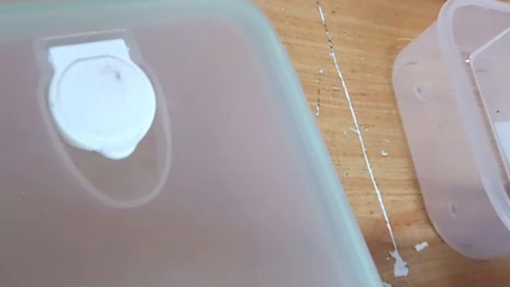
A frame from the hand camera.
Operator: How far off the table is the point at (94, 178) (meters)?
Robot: It's 0.000m up.
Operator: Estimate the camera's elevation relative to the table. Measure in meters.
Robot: The camera is at 0.194m.
